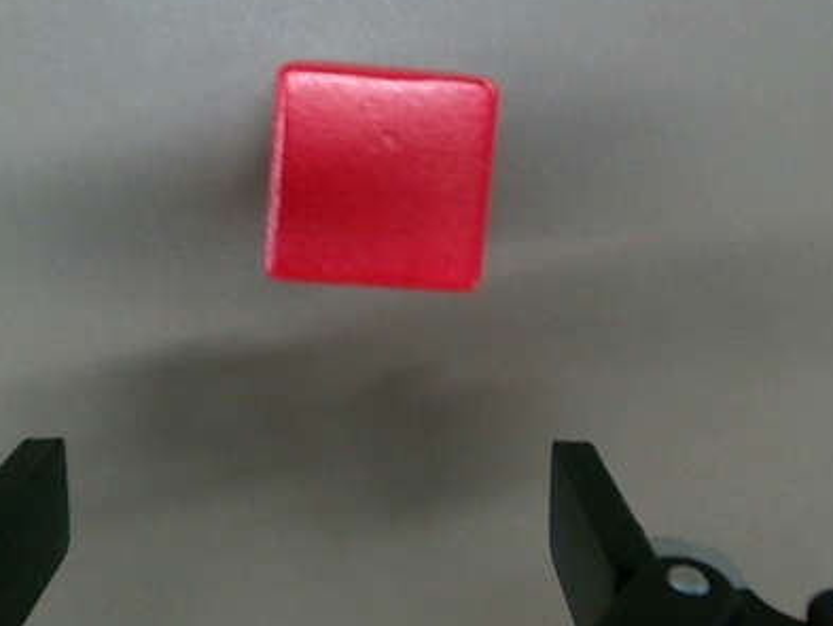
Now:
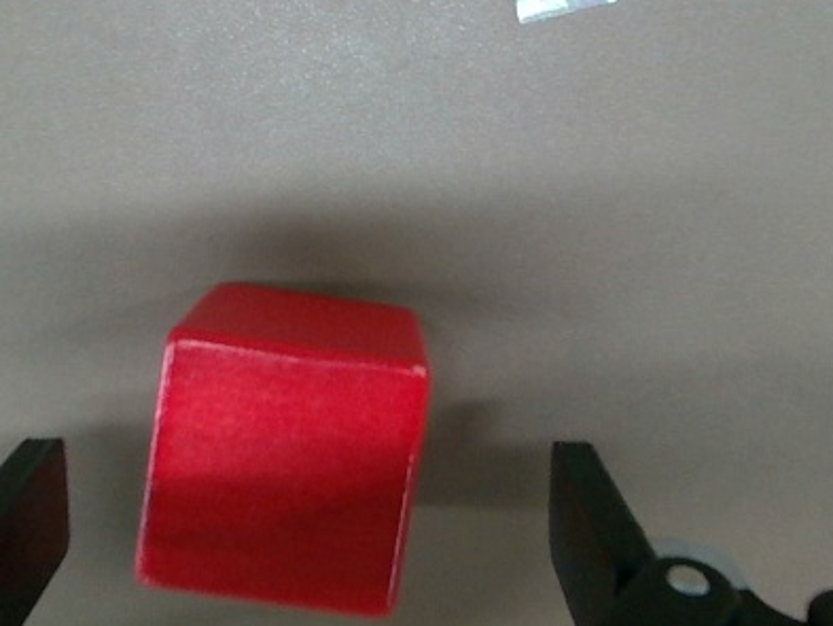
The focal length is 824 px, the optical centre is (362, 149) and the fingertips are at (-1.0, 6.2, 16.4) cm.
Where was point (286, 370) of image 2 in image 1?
[380, 91]
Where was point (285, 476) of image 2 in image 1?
[384, 180]
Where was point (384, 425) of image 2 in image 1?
[464, 133]
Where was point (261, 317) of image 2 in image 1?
[353, 62]
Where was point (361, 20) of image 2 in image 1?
out of view
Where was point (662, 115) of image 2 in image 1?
out of view
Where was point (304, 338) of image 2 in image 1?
[389, 72]
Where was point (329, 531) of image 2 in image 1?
[422, 226]
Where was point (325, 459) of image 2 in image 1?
[414, 164]
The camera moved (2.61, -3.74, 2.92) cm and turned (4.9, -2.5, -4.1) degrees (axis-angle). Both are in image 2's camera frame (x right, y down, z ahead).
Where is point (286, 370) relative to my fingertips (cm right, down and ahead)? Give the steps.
In image 1: (380, 91)
Lens distortion: small
With the camera's turn undone = (380, 91) rotated by (-4.9, 2.5, 4.1) degrees = (418, 164)
Disparity in y = 164 - 370 = -206 px
Pixels from centre = 164 - 149 = 15 px
Depth = (focal length * move down - pixels from centre * move ahead) / disparity = (824 * (-3.74) - 15 * 2.92) / (-206) = (-3081.76 - 43.8) / (-206) = -3125.56 / (-206) = 15.2 cm
Right of the camera = (x - centre x) * depth / focal length = (286 - 362) * 15.2 / 824 = -1.4 cm
Down from the camera = (y - centre y) * depth / focal length = (370 - 149) * 15.2 / 824 = 4.1 cm
From the fingertips = (right, down, depth) - fingertips = (-1.4, 4.1, 15.2) - (-1.0, 6.2, 16.4) = (-0.4, -2.1, -1.2) cm
If I closed now, would that point be between the fingertips? no
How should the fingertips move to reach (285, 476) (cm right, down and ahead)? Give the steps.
In image 1: (384, 180)
Lens distortion: small
With the camera's turn undone = (384, 180) rotated by (-4.9, 2.5, 4.1) degrees = (415, 254)
Disparity in y = 254 - 476 = -222 px
Pixels from centre = 254 - 149 = 105 px
Depth = (focal length * move down - pixels from centre * move ahead) / disparity = (824 * (-3.74) - 105 * 2.92) / (-222) = (-3081.76 - 306.6) / (-222) = -3388.36 / (-222) = 15.3 cm
Right of the camera = (x - centre x) * depth / focal length = (285 - 362) * 15.3 / 824 = -1.4 cm
Down from the camera = (y - centre y) * depth / focal length = (476 - 149) * 15.3 / 824 = 6.1 cm
From the fingertips = (right, down, depth) - fingertips = (-1.4, 6.1, 15.3) - (-1.0, 6.2, 16.4) = (-0.4, -0.1, -1.1) cm
If I closed now, would that point be between the fingertips? yes
